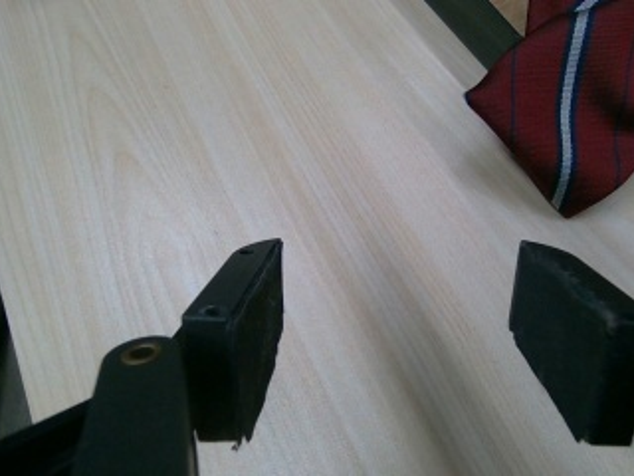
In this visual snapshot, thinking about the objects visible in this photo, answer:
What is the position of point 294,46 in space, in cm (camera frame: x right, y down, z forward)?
(-1.0, -9.1, 20.5)

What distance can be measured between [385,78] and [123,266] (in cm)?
13.9

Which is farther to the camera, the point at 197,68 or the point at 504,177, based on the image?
the point at 197,68

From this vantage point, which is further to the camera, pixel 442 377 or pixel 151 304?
pixel 151 304

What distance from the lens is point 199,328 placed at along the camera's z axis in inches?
2.78

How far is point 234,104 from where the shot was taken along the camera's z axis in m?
0.202

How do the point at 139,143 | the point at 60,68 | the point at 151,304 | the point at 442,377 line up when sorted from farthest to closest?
the point at 60,68, the point at 139,143, the point at 151,304, the point at 442,377

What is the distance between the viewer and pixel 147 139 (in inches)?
8.10

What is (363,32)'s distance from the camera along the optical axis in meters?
0.199

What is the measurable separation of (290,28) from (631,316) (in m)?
0.194

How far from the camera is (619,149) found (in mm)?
142

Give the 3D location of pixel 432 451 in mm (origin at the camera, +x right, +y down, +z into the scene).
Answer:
(39, 72, 142)

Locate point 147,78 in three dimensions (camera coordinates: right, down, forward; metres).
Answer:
(-0.082, -0.078, 0.217)

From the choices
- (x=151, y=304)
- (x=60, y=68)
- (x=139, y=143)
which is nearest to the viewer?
(x=151, y=304)

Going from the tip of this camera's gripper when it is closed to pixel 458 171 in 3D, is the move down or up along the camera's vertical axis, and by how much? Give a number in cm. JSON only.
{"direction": "up", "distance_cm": 3.3}

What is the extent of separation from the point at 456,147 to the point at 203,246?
0.112m

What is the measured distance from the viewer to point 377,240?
0.168 m

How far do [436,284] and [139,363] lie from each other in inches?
4.53

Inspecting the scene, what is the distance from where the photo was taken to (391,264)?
164 millimetres

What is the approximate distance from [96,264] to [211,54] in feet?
0.364

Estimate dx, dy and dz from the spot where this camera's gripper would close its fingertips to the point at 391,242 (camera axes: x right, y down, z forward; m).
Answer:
(0.010, -0.005, 0.056)

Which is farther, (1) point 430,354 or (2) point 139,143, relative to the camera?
(2) point 139,143

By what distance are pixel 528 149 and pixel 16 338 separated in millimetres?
214

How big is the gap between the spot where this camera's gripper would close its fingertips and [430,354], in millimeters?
58

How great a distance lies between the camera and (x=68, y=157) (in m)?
0.212

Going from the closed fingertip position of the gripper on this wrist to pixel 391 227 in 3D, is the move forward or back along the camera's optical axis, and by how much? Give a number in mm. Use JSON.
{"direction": "forward", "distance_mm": 57}

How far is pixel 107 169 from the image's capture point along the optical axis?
0.205 meters
